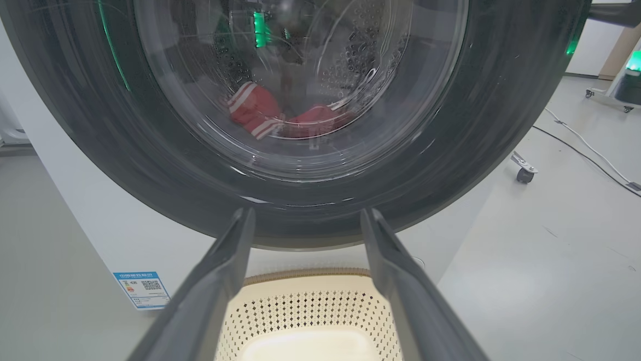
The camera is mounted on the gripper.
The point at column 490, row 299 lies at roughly 55 cm from the camera.
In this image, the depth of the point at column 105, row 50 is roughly 21 cm.
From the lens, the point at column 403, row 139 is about 31 cm away.
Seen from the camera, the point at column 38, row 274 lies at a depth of 49 cm.
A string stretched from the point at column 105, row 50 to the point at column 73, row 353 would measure 48 cm.
